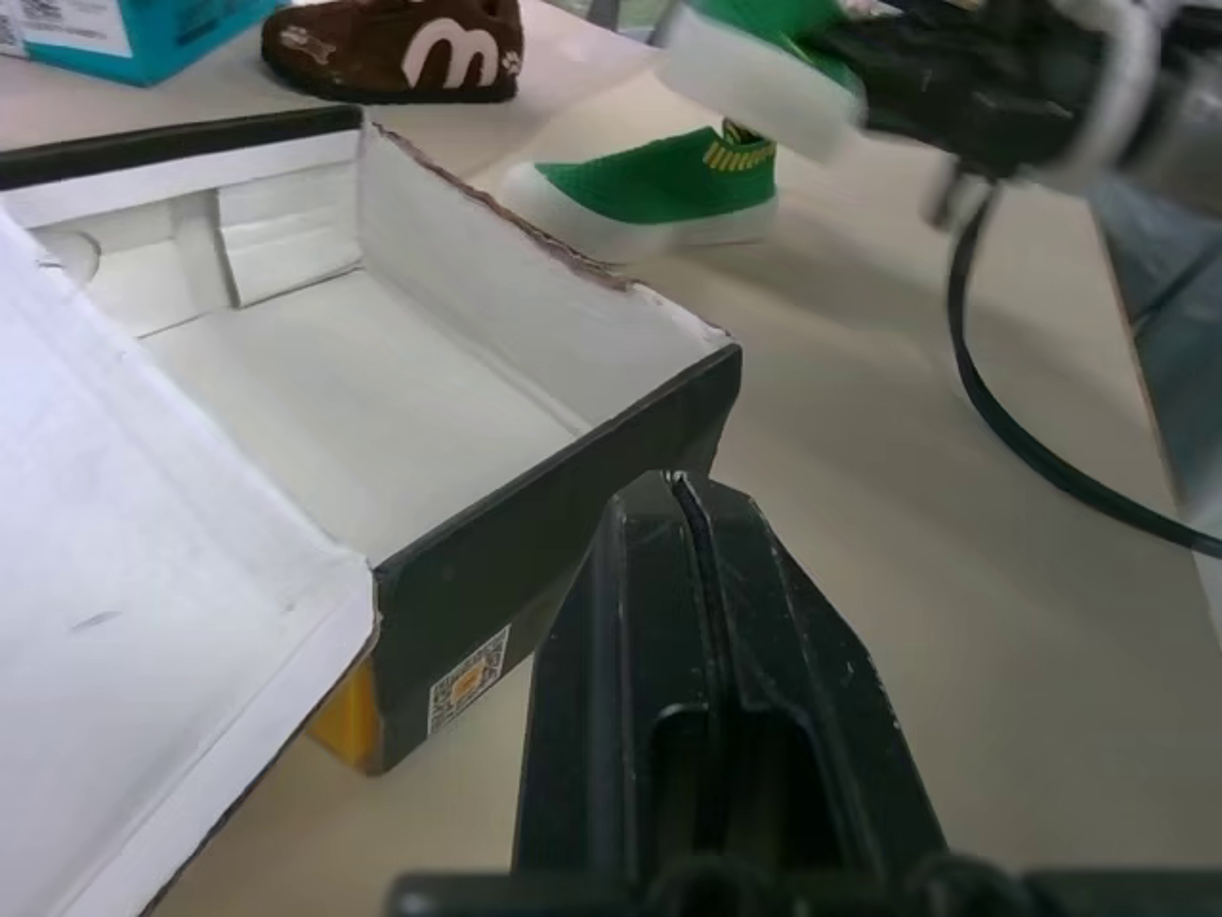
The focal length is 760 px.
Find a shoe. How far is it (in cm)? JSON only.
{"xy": [367, 52], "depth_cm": 40.7}
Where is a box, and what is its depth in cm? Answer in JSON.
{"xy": [138, 42], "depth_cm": 35.8}
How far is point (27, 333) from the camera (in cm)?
14.8
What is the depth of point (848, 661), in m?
0.064
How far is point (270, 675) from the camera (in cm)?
11.9
